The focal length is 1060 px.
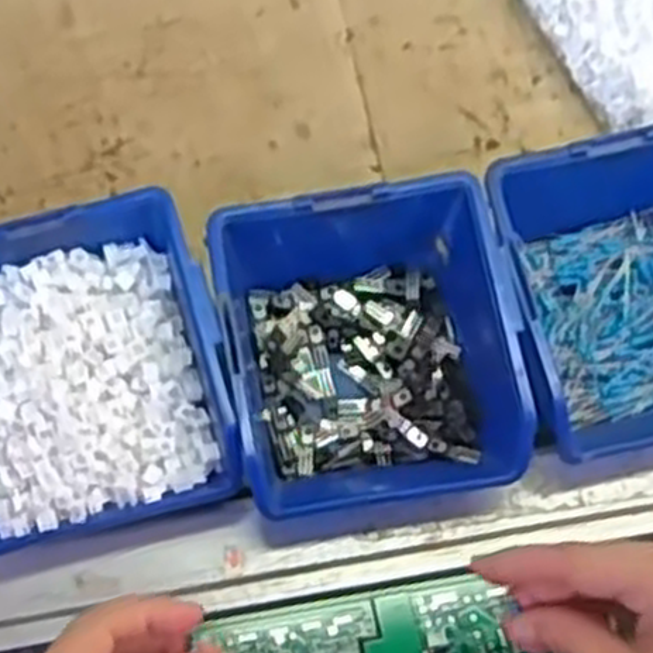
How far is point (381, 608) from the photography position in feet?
1.477

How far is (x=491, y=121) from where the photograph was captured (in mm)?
558

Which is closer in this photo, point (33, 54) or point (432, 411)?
point (432, 411)

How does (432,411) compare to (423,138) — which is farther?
(423,138)

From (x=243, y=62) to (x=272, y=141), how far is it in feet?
0.152

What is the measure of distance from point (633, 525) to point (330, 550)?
0.134 metres

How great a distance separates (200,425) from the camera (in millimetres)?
449

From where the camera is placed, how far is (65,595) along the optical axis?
1.429 ft

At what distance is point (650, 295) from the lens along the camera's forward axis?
1.662 feet

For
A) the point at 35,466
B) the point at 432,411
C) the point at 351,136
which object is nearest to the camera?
the point at 35,466

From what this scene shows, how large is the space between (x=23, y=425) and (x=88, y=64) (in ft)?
0.683

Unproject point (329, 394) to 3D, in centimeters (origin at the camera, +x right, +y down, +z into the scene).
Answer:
(0.1, 3.2, 49.2)

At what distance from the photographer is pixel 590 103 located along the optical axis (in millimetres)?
558

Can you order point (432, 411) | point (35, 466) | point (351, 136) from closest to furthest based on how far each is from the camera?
point (35, 466), point (432, 411), point (351, 136)

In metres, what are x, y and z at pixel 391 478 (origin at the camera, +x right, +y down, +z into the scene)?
(0.029, 0.067, 0.466)

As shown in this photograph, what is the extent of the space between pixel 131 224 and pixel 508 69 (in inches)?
8.42

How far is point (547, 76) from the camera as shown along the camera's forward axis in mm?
567

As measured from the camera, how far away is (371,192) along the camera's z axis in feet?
1.528

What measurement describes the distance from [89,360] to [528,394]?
18.3 centimetres

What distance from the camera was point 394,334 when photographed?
1.629ft

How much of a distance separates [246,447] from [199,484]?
0.030 meters

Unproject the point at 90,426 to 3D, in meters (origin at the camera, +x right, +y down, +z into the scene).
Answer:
(-0.099, 0.042, 0.440)
